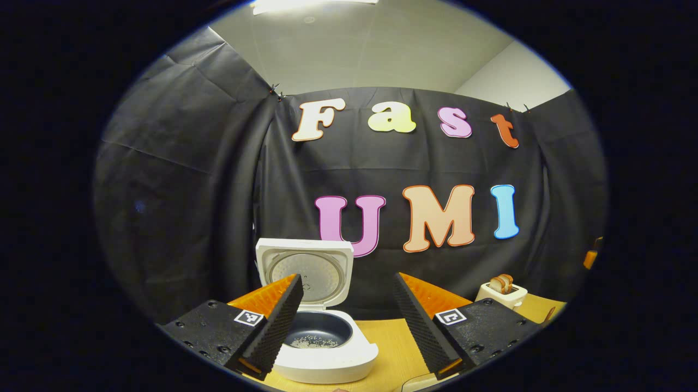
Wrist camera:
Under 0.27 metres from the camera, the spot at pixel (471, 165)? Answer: No.
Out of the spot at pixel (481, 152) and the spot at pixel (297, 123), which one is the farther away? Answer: The spot at pixel (297, 123).
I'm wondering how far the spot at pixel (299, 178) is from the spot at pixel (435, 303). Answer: About 0.77 metres.
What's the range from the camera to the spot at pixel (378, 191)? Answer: About 0.69 metres.
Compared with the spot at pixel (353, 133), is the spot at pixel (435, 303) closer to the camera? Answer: Yes.
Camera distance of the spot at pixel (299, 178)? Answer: About 0.77 metres.
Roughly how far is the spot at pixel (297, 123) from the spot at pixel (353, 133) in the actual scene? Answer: About 0.35 metres.
